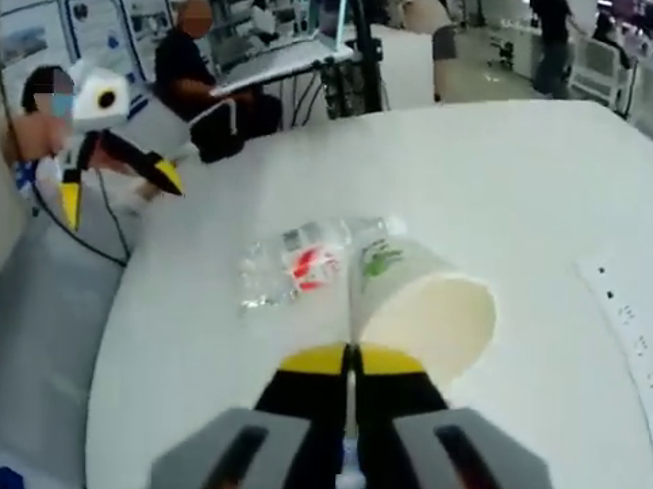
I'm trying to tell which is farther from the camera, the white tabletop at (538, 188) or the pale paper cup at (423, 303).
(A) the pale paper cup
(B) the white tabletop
B
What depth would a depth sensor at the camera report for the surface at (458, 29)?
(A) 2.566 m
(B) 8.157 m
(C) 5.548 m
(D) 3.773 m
D
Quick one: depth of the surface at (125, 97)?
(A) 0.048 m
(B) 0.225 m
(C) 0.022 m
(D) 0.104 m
B
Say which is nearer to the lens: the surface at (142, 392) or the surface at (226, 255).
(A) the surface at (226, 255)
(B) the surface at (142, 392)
B
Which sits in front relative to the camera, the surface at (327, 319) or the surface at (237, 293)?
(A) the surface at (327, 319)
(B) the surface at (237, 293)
A
